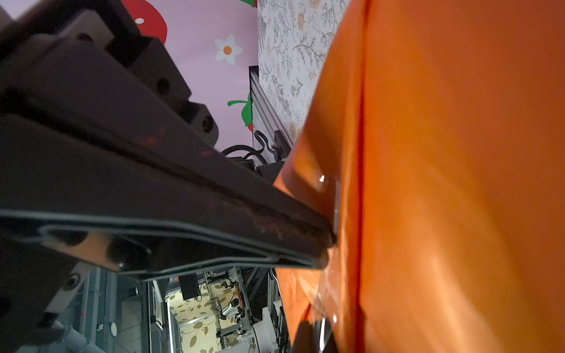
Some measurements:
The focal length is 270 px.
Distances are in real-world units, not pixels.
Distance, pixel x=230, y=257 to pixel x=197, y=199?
0.028 m.
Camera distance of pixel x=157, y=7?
0.558 m.
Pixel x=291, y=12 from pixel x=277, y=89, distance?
0.145 m.
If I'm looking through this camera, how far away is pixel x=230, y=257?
0.085 m.
